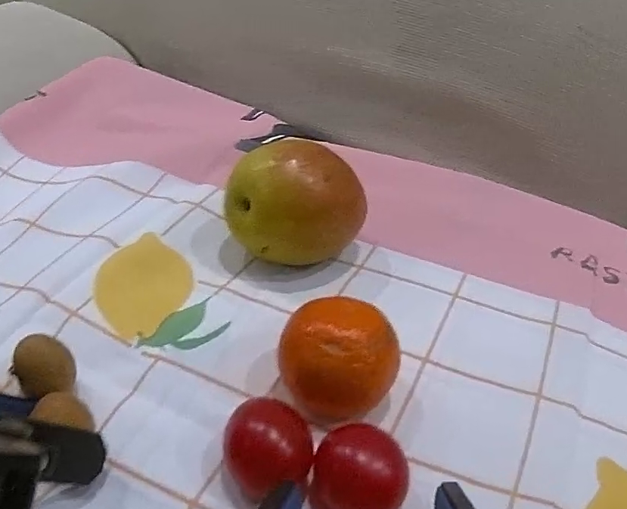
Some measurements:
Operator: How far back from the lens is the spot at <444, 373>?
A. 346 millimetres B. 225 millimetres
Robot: B. 225 millimetres
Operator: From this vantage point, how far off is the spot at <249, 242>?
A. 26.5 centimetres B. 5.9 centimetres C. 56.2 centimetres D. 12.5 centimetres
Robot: A. 26.5 centimetres
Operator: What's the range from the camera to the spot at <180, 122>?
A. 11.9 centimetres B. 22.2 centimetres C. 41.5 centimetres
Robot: C. 41.5 centimetres
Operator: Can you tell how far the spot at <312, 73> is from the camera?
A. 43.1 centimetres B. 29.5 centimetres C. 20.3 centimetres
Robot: A. 43.1 centimetres
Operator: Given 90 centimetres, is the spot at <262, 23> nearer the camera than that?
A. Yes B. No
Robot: A. Yes
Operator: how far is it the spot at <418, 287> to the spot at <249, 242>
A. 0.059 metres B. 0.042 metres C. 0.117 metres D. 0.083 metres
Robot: D. 0.083 metres
